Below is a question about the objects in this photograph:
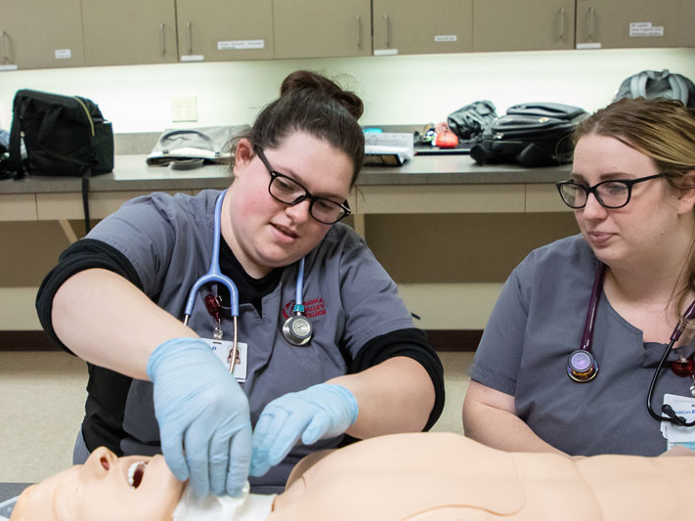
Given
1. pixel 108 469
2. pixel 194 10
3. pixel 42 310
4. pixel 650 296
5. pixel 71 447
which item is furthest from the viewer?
pixel 194 10

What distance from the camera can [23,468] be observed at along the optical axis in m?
2.26

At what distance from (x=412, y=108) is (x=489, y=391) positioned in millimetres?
2452

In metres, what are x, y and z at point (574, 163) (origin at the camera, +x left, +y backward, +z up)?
(-0.37, -1.22, 0.16)

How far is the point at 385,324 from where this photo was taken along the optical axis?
3.98 ft

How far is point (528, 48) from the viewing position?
3.16 meters

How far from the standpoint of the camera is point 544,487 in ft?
2.61

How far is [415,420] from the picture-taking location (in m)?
1.11

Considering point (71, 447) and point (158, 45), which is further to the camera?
point (158, 45)

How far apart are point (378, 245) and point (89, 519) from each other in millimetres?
2565

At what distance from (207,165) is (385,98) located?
969mm

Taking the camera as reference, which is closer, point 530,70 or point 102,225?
point 102,225

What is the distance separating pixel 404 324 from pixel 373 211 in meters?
1.52

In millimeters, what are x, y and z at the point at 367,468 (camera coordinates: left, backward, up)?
(-21, -814, -227)

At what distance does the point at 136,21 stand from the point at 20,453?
72.9 inches

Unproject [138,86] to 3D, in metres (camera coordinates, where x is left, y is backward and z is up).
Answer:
(1.02, -3.57, 0.84)

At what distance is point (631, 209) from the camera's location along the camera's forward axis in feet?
3.89

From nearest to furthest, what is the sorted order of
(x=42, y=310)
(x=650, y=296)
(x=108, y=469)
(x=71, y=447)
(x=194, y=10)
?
(x=108, y=469) → (x=42, y=310) → (x=650, y=296) → (x=71, y=447) → (x=194, y=10)

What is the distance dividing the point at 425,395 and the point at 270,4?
2.46m

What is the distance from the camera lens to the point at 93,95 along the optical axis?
11.8ft

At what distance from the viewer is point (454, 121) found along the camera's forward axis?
335 centimetres

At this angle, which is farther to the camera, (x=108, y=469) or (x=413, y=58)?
(x=413, y=58)

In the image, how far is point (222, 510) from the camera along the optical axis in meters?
0.85
